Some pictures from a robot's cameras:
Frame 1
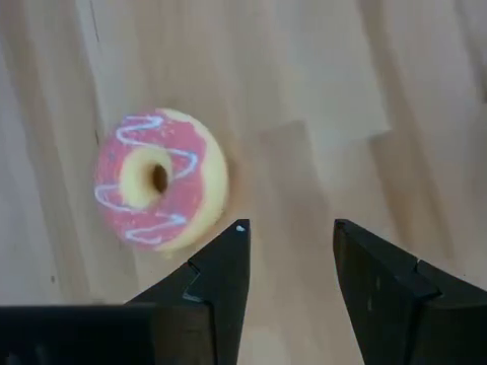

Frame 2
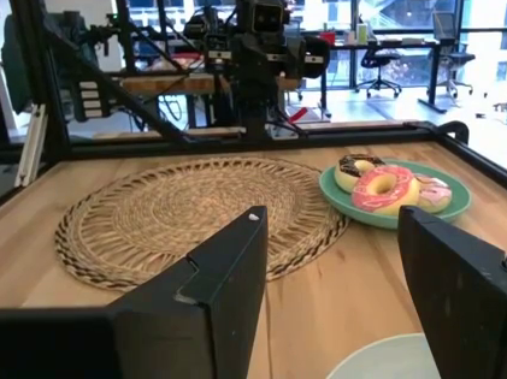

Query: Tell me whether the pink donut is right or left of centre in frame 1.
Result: Left
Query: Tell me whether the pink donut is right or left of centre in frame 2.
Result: Right
